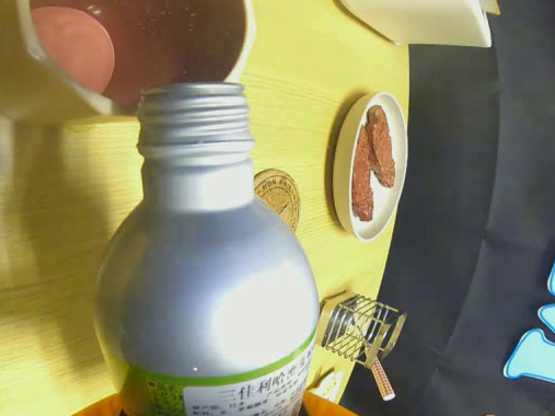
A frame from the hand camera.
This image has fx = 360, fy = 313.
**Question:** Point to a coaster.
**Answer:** 279,194

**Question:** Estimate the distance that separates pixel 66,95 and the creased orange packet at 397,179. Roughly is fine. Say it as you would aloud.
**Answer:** Not visible

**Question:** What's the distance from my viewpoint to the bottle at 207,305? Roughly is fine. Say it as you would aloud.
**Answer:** Seven centimetres

